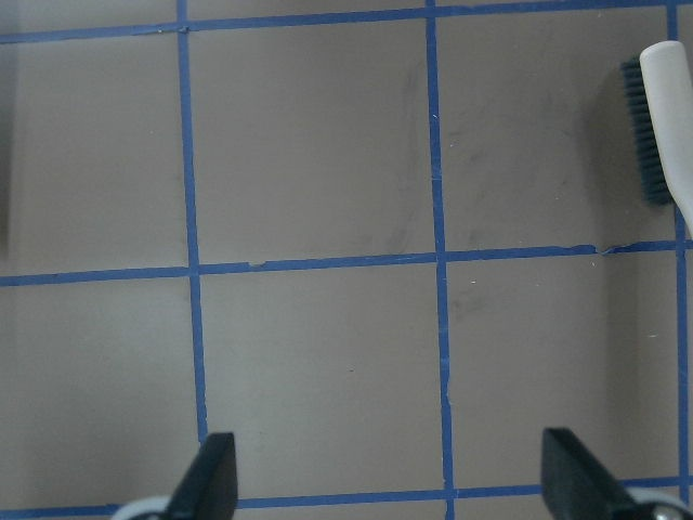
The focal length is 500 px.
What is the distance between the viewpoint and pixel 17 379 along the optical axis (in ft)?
1.646

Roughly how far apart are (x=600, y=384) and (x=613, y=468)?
0.287 feet

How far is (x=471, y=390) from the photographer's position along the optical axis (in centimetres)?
50.1

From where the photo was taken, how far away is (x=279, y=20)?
489mm

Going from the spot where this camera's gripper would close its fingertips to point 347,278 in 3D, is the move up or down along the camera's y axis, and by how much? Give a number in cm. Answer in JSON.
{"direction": "up", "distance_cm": 3.8}

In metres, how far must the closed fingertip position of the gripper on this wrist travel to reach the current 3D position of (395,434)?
0.364

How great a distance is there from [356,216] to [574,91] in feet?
0.805

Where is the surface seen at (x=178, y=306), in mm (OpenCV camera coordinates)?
(-174, 49, 499)

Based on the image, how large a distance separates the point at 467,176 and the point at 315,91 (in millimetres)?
171

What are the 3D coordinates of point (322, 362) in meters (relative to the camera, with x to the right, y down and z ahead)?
(-0.031, 0.106, 0.500)

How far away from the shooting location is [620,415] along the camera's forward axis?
1.642 feet

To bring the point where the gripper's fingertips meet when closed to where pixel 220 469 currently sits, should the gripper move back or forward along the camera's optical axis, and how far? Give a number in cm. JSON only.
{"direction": "back", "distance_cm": 3.2}

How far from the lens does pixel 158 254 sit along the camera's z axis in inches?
19.57

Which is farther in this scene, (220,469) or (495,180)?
(495,180)

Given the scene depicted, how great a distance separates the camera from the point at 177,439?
50.3cm

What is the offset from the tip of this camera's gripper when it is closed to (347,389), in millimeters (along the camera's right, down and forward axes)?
(-17, 73, 341)

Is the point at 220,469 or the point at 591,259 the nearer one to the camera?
the point at 220,469

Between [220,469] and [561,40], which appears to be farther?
[561,40]

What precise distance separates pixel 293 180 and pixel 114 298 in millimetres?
215

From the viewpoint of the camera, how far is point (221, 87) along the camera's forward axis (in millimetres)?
491

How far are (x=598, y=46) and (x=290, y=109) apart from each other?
30.7 cm

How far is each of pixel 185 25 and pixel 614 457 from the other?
0.605 m

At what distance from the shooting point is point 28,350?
0.501 m

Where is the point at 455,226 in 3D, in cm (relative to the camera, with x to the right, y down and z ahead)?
(10.1, -2.9, 49.5)

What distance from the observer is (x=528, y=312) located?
1.633 feet
